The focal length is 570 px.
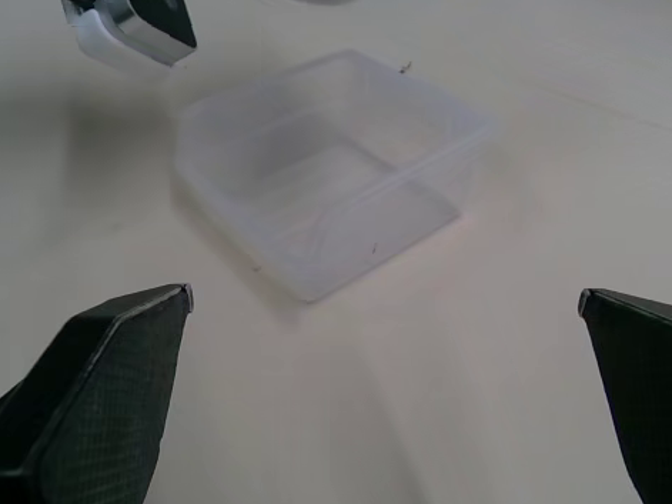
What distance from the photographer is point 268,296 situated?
0.746ft

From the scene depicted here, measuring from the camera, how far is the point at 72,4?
0.685 ft

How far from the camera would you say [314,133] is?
12.57 inches

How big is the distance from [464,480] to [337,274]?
100 mm

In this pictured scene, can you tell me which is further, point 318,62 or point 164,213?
point 318,62

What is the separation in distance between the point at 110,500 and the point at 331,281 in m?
0.170

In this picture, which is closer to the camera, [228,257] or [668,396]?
[668,396]

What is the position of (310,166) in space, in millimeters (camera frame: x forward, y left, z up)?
(296, 14, 45)

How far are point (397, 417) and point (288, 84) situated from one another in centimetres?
23.9

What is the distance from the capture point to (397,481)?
0.544 ft

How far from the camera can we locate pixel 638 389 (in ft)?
0.263

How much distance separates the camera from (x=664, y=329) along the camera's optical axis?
0.075m

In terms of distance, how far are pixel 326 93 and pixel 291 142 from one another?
0.054m

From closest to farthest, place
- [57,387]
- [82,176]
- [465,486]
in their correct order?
1. [57,387]
2. [465,486]
3. [82,176]

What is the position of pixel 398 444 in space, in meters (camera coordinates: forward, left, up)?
(0.175, -0.020, -0.061)

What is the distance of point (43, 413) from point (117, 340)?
1.4 cm

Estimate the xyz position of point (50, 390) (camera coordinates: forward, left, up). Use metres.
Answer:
(0.060, 0.031, -0.015)

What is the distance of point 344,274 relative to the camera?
0.236 m

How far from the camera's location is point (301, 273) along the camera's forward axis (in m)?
0.237

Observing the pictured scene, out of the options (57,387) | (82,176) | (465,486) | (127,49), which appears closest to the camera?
(57,387)

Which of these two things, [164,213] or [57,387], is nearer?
[57,387]

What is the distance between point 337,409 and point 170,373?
105mm

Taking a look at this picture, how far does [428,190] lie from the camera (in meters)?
0.279
